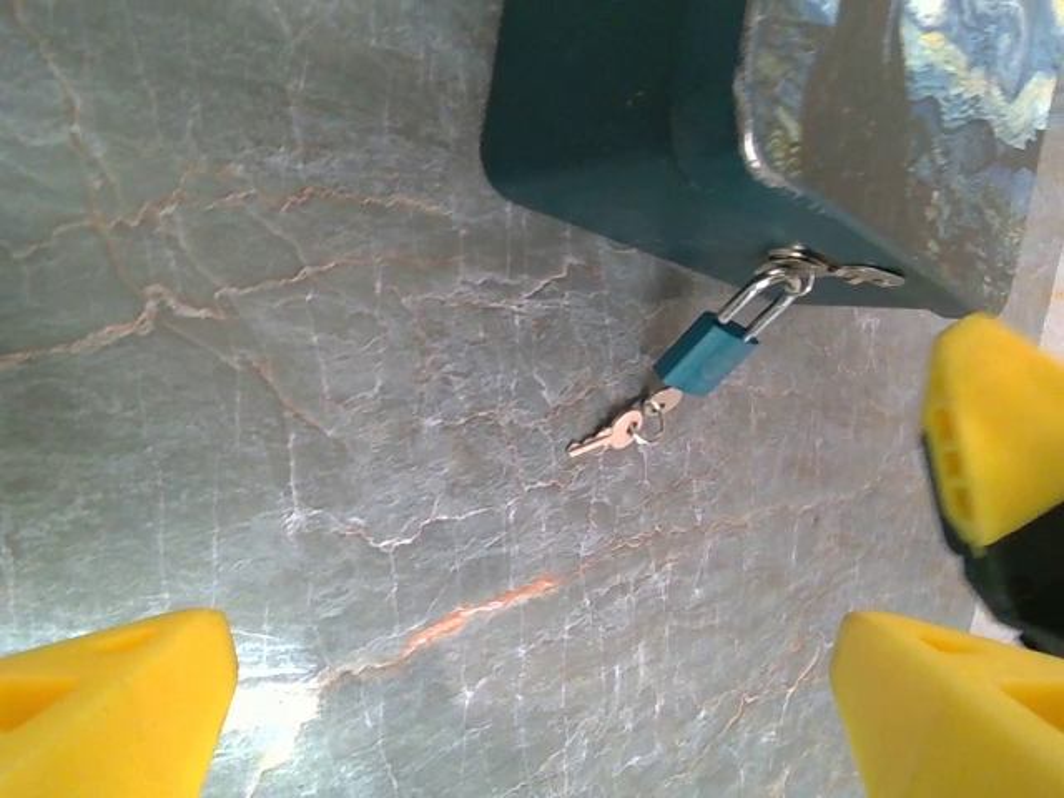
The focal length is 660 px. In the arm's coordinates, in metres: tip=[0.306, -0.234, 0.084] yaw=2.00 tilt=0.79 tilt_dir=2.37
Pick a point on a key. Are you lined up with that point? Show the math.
Key: pixel (619, 436)
Where the gripper would land, going straight down: (312, 512)
Offset right in the picture ~ 0.101 m
Offset up in the picture ~ 0.000 m
Picture right, in the arm's axes = (cos(yaw), sin(yaw)) = (cos(2.00), sin(2.00)) = (-0.416, 0.909)
Picture up, in the arm's axes = (-sin(yaw), cos(yaw)) = (-0.909, -0.416)
Move = offset right * picture right + offset up * picture up = 0.101 * (-0.416, 0.909) + 0.000 * (-0.909, -0.416) = (-0.042, 0.092) m
Goal = tip + move = (0.306, -0.234) + (-0.042, 0.092) = (0.264, -0.142) m
Length of the move = sqrt((-0.042)**2 + 0.092**2) = 0.101 m
Lined up (within 0.02 m)? 0.101 >= 0.02, so no
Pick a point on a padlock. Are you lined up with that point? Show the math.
Padlock: pixel (715, 344)
Where the gripper would land, going straight down: (312, 512)
Offset right in the picture ~ 0.115 m
Offset up in the picture ~ 0.030 m
Picture right, in the arm's axes = (cos(yaw), sin(yaw)) = (cos(2.00), sin(2.00)) = (-0.416, 0.909)
Picture up, in the arm's axes = (-sin(yaw), cos(yaw)) = (-0.909, -0.416)
Move = offset right * picture right + offset up * picture up = 0.115 * (-0.416, 0.909) + 0.030 * (-0.909, -0.416) = (-0.075, 0.092) m
Goal = tip + move = (0.306, -0.234) + (-0.075, 0.092) = (0.231, -0.142) m
Length of the move = sqrt((-0.075)**2 + 0.092**2) = 0.119 m
Lined up (within 0.02 m)? 0.119 >= 0.02, so no
